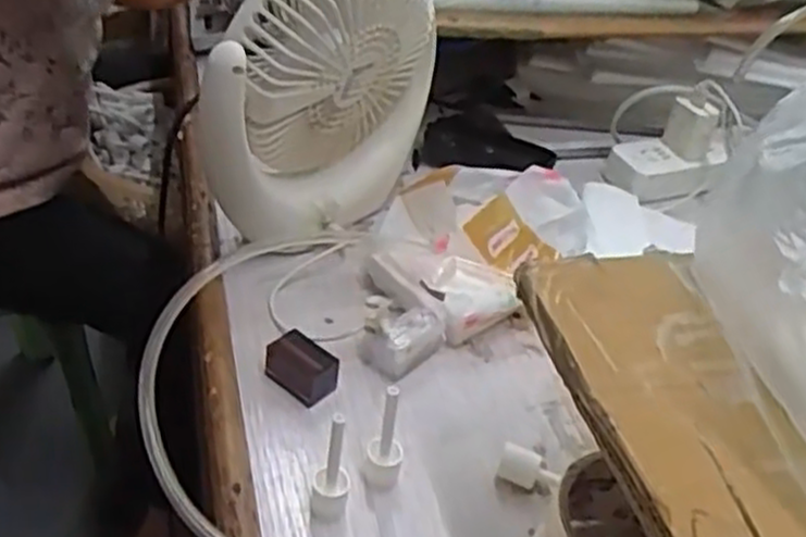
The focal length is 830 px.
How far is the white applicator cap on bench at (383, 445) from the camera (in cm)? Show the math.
Edge pixels: (393, 385), (379, 490)
Real size ≈ 5.5 cm
Apparent size = √((393 - 379)² + (490 - 385)²) = 106 px
Depth = focal length · real size / apparent size = 830 · 5.5 / 106 = 43.1 cm
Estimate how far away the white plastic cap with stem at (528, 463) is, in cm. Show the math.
Edge pixels: (501, 456), (560, 483)
Real size ≈ 3.5 cm
Apparent size = √((560 - 501)² + (483 - 456)²) = 65 px
Depth = focal length · real size / apparent size = 830 · 3.5 / 65 = 44.7 cm
